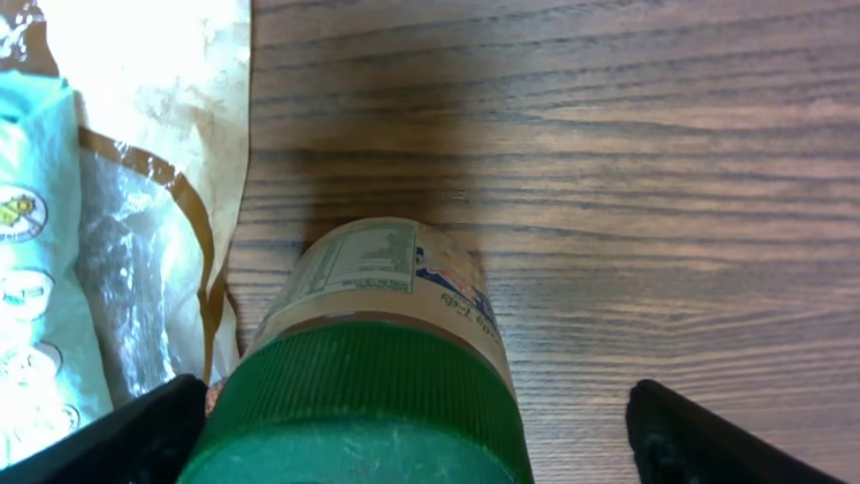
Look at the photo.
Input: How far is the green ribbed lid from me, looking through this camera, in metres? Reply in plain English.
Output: 0.066 m.
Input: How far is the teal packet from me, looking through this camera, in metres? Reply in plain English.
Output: 0.112 m.
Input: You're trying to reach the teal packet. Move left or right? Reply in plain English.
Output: The answer is left.
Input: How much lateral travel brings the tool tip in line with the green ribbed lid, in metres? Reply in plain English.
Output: 0.009 m to the left, more or less.
